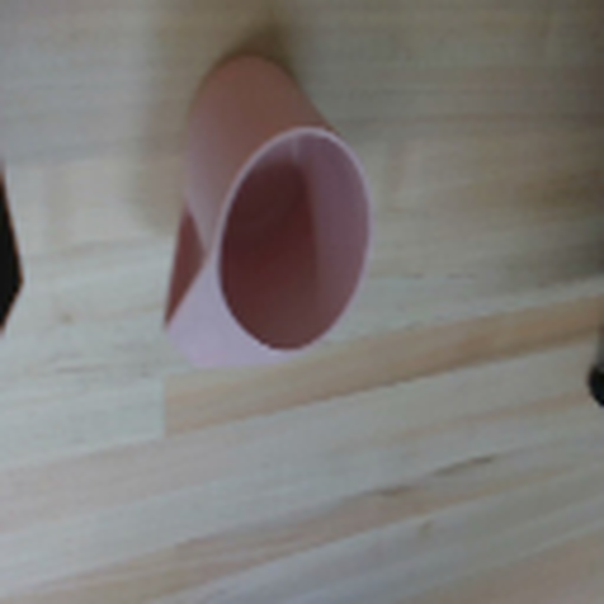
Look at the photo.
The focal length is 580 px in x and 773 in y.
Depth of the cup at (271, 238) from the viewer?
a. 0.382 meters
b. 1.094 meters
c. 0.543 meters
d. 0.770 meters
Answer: a.
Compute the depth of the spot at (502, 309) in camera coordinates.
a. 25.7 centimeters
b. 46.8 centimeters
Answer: b.
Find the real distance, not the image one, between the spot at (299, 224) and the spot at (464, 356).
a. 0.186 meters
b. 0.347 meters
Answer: a.
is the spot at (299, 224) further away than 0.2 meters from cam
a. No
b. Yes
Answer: b.
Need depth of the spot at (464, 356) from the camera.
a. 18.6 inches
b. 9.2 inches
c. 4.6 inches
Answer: a.
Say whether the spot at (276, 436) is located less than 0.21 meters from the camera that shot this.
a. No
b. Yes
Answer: a.
